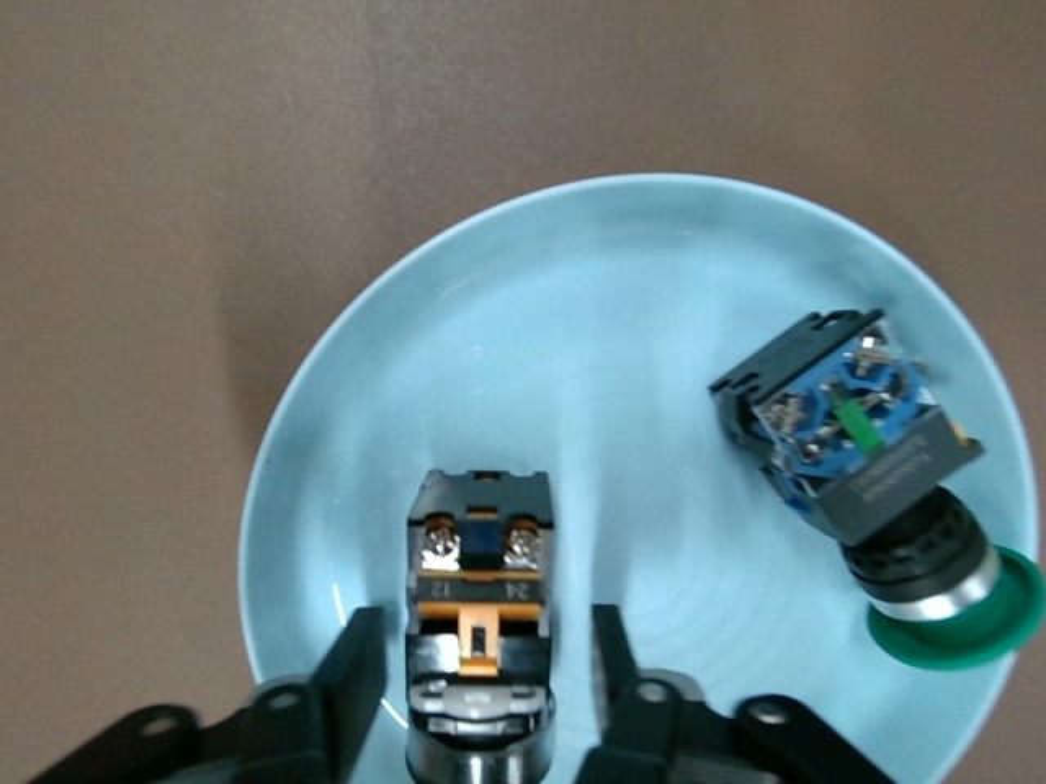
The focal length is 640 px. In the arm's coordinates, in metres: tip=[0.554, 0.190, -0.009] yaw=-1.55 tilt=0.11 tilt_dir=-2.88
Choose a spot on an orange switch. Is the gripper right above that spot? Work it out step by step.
Orange switch: at (479, 613)
Spot straight below the gripper: (488, 638)
Error right in the image ≈ 0.001 m
Error up in the image ≈ 0.026 m
Image right, in the arm's axes = (cos(yaw), sin(yaw)) = (cos(-1.55), sin(-1.55)) = (0.021, -1.000)
Image up, in the arm's axes = (-sin(yaw), cos(yaw)) = (1.000, 0.021)
Move = error right × image right + error up × image up = 0.001 × (0.021, -1.000) + 0.026 × (1.000, 0.021) = (0.026, 0.000) m
Goal = tip + move = (0.554, 0.190) + (0.026, 0.000) = (0.580, 0.190) m
Length of the move = √(0.026² + 0.000²) = 0.026 m
Lined up (within 0.02 m)? 0.026 ≥ 0.02, so no
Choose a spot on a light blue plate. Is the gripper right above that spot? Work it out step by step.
Light blue plate: at (621, 311)
Spot straight below the gripper: (488, 638)
Error right in the image ≈ 0.035 m
Error up in the image ≈ 0.083 m
Image right, in the arm's axes = (cos(yaw), sin(yaw)) = (cos(-1.55), sin(-1.55)) = (0.021, -1.000)
Image up, in the arm's axes = (-sin(yaw), cos(yaw)) = (1.000, 0.021)
Move = error right × image right + error up × image up = 0.035 × (0.021, -1.000) + 0.083 × (1.000, 0.021) = (0.084, -0.033) m
Goal = tip + move = (0.554, 0.190) + (0.084, -0.033) = (0.638, 0.157) m
Length of the move = √(0.084² + (-0.033)²) = 0.090 m
Lined up (within 0.02 m)? 0.090 ≥ 0.02, so no
